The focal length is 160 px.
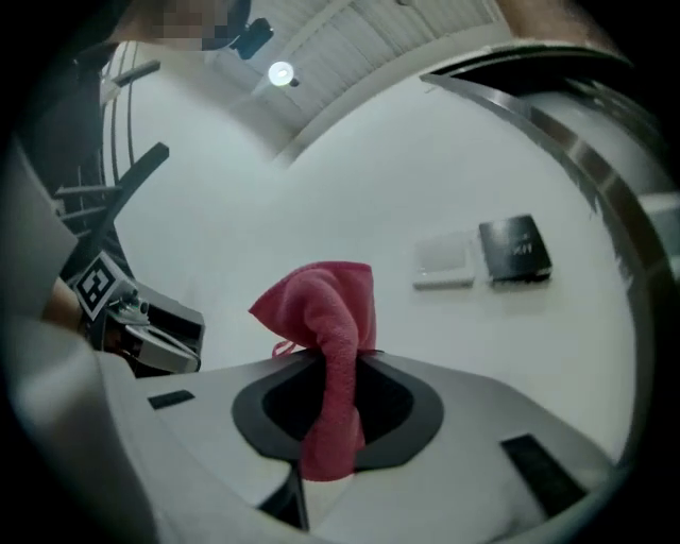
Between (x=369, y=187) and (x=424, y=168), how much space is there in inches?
6.16

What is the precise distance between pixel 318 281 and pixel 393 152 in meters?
0.529

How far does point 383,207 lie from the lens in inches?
13.52

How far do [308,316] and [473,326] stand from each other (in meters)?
0.182

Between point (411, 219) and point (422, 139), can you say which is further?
point (422, 139)

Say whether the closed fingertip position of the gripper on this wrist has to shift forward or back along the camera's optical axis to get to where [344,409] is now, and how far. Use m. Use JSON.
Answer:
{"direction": "back", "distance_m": 0.024}

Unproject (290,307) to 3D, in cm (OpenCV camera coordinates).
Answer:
(-3.3, 2.7, 10.0)

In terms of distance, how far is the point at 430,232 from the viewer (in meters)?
0.237

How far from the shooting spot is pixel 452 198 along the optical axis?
0.773ft

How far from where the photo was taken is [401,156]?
393 millimetres

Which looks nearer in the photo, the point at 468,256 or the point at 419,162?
the point at 468,256

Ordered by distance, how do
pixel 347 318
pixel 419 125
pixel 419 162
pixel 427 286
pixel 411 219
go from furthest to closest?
pixel 419 125, pixel 419 162, pixel 411 219, pixel 427 286, pixel 347 318

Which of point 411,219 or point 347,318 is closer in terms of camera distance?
point 347,318

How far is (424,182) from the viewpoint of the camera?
0.970ft

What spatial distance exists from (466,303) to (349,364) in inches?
6.52

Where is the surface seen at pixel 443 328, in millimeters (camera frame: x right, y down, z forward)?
(124, 75, 167)

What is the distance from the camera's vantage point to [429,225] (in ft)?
0.799

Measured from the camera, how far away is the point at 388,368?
0.073 m

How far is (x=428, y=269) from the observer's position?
20.8cm

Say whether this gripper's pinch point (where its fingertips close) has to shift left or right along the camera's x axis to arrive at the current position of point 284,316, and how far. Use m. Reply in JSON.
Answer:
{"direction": "left", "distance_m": 0.031}

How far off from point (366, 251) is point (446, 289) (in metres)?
0.168

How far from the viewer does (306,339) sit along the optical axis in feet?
0.326

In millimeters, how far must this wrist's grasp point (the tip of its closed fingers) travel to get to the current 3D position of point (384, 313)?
142

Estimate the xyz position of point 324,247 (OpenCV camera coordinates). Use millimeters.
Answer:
(-44, -52, 418)

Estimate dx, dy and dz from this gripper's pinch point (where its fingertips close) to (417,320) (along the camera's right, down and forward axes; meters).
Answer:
(0.107, 0.018, 0.087)

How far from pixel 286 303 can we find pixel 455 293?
0.642 feet

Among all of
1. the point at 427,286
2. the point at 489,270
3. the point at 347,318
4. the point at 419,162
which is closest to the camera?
the point at 347,318
